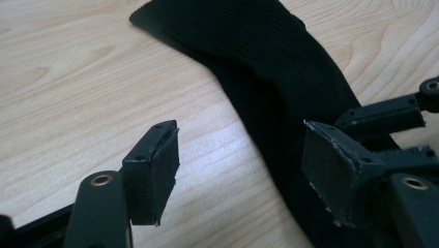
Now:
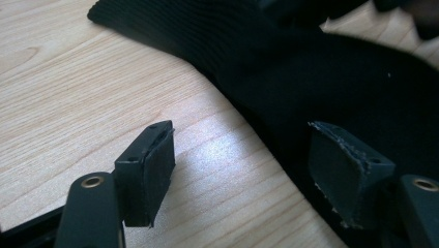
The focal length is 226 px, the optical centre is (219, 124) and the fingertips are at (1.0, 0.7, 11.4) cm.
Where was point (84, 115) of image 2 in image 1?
[91, 132]
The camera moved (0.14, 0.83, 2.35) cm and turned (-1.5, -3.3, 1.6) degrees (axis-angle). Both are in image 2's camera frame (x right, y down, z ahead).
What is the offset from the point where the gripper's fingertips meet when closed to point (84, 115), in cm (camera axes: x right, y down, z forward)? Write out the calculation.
Same point in image 1: (91, 132)
Lens distortion: small
With the camera's turn undone = (91, 132) rotated by (1.5, 3.3, -1.6) degrees = (108, 129)
Shift in x = 108 - 84 = 24 px
Pixels from centre = 108 - 219 = -111 px
Depth = (focal length * move right - pixels from centre * move ahead) / shift = (226 * 0.14 - (-111) * 2.35) / 24 = (31.64 - (-260.85)) / 24 = 292.49 / 24 = 12.2 cm
Right of the camera = (x - centre x) * depth / focal length = (84 - 219) * 12.2 / 226 = -7.3 cm
Down from the camera = (y - centre y) * depth / focal length = (115 - 124) * 12.2 / 226 = -0.5 cm
Offset = (right, down, depth) - fingertips = (-7.3, -0.5, 12.2) - (1.0, 0.7, 11.4) = (-8.3, -1.2, 0.8) cm
If I closed now, would that point be between the fingertips? no
